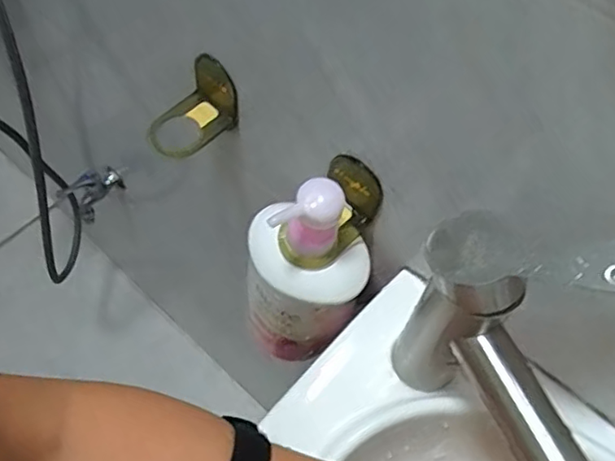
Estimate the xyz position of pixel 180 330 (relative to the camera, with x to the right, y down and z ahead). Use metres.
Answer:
(-0.315, 0.244, 1.397)

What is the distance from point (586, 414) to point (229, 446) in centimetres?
25.2

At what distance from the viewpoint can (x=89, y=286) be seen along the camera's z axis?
1.434m

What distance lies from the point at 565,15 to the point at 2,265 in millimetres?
1502

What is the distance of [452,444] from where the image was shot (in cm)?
42.8

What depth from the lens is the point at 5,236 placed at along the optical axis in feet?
4.773

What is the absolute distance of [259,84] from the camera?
0.467m

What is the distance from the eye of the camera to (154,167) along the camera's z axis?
989mm

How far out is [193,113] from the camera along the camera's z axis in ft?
1.616

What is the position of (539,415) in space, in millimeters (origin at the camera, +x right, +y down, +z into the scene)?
(115, 93, 302)

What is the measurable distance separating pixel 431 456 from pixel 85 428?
266mm

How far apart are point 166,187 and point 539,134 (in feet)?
2.803

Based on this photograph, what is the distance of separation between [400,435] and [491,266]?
0.179 m

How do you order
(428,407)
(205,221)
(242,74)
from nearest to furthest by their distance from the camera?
1. (428,407)
2. (242,74)
3. (205,221)

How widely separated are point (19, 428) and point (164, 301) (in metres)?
1.175

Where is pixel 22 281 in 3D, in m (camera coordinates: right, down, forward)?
(-0.731, 0.131, 1.433)

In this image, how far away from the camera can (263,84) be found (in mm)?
465

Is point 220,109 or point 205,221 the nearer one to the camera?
point 220,109

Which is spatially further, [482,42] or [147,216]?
[147,216]

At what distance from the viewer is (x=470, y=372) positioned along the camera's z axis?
0.324 metres

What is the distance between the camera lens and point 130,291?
55.59 inches

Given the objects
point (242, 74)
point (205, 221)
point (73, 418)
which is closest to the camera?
point (73, 418)

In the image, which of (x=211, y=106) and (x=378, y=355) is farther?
(x=211, y=106)
